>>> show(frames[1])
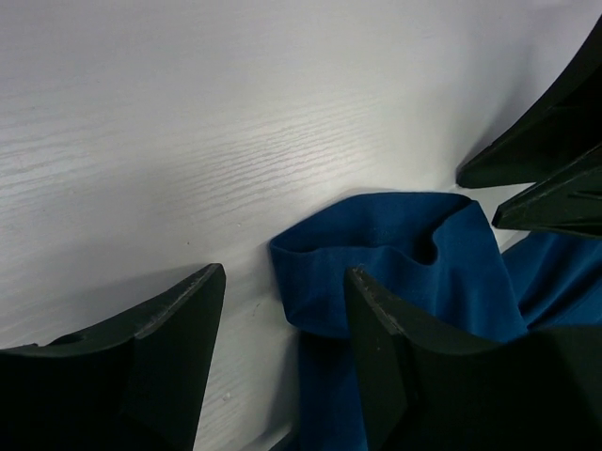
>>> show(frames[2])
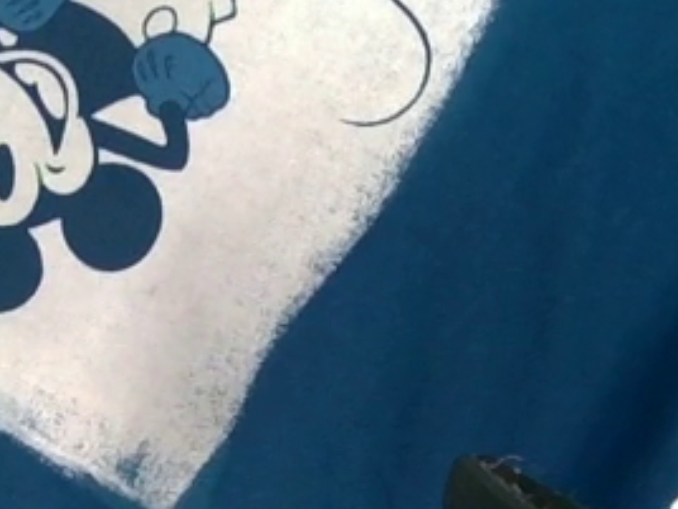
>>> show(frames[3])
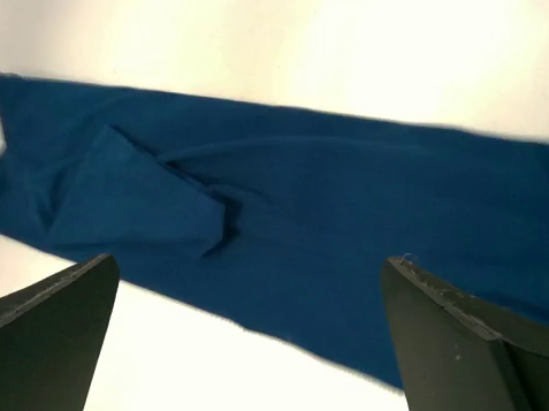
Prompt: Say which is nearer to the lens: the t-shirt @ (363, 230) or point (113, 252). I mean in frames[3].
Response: t-shirt @ (363, 230)

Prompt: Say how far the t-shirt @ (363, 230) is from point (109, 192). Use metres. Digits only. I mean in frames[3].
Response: 0.243

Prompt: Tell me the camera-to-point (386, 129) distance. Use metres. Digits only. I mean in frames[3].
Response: 0.370

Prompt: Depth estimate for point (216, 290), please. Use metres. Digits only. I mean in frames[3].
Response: 0.394

